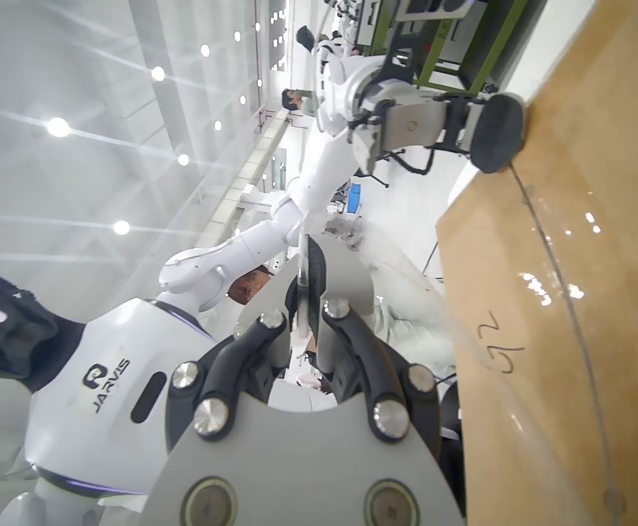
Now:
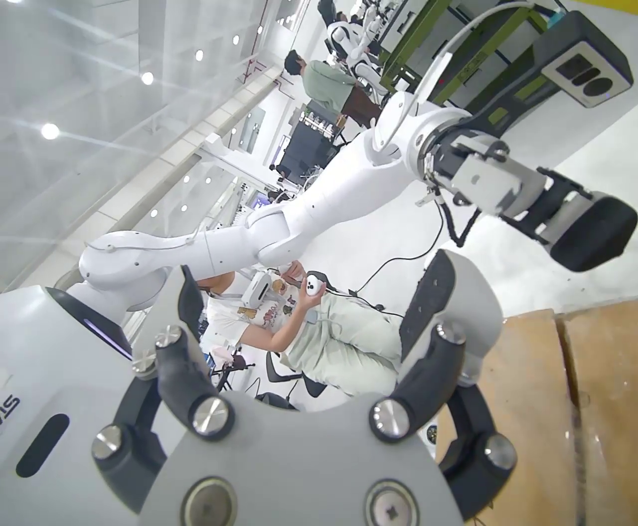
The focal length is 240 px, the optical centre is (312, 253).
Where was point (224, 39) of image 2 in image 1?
[233, 103]
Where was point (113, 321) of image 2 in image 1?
[190, 314]
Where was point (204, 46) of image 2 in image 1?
[219, 116]
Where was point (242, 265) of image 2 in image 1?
[277, 251]
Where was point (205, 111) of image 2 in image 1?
[236, 169]
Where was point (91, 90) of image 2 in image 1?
[146, 183]
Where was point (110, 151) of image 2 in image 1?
[173, 227]
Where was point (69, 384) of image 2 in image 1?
[163, 350]
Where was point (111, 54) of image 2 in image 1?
[151, 150]
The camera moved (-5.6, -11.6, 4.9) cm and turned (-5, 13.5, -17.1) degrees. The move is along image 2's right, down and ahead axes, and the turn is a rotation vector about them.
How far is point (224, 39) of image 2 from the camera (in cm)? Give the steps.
In image 1: (233, 103)
Lens distortion: too large to triangulate
Depth by eye ≈ 455.0 cm
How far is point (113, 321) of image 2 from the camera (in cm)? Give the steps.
In image 1: (190, 314)
Lens distortion: too large to triangulate
Depth by eye ≈ 36.9 cm
